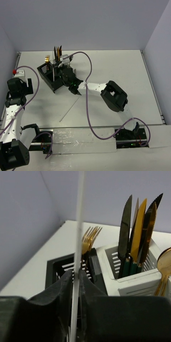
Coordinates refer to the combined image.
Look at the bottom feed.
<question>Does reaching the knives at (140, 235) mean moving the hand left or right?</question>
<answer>Right</answer>
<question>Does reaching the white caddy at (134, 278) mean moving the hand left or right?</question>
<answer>Right</answer>
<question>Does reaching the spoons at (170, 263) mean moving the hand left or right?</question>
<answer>Right</answer>
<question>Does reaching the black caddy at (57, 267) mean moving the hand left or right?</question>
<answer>Left</answer>
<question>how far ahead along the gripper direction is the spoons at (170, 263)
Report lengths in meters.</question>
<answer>0.031 m</answer>
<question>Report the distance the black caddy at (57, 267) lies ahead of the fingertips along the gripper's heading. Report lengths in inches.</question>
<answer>3.6 in</answer>
